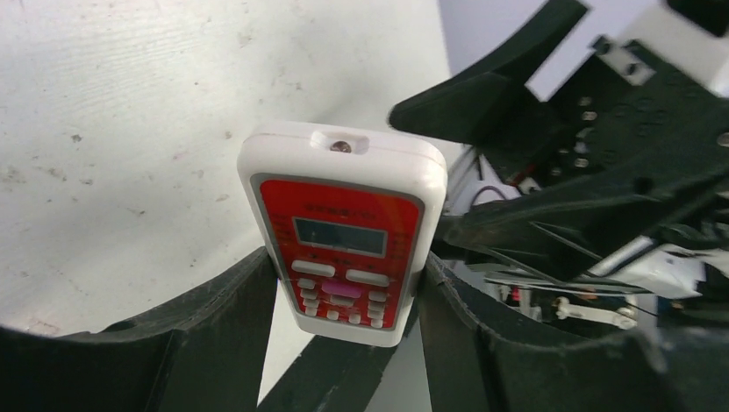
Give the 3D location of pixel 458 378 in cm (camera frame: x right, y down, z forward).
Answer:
(2.0, 3.7, 8.1)

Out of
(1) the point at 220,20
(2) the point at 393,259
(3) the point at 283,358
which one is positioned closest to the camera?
(2) the point at 393,259

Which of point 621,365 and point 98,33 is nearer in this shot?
point 621,365

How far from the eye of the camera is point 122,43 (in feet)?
0.684

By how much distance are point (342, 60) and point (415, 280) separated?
31.4cm

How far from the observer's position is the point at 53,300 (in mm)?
180

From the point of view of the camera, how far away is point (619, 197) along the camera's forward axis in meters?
0.158

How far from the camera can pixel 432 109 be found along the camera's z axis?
0.726 ft

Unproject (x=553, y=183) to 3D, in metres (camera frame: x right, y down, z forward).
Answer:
(0.114, -0.013, 0.228)

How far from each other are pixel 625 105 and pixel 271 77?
240 millimetres

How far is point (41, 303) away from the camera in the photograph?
0.580 feet

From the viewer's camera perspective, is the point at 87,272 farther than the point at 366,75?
No

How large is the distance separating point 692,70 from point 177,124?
0.900 feet

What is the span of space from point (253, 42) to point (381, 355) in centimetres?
35.4

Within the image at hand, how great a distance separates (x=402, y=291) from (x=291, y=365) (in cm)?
23.2

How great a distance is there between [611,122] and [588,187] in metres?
0.057

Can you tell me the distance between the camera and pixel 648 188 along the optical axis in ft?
0.519

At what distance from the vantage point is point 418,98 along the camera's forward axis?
21.6 centimetres

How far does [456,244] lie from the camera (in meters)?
0.169

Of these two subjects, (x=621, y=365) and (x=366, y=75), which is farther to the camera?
(x=366, y=75)

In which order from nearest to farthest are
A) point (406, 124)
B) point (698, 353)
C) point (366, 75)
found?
1. point (698, 353)
2. point (406, 124)
3. point (366, 75)

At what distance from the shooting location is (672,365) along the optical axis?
1.23 inches

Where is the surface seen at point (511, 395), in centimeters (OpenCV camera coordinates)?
(2.2, 2.8, 5.6)
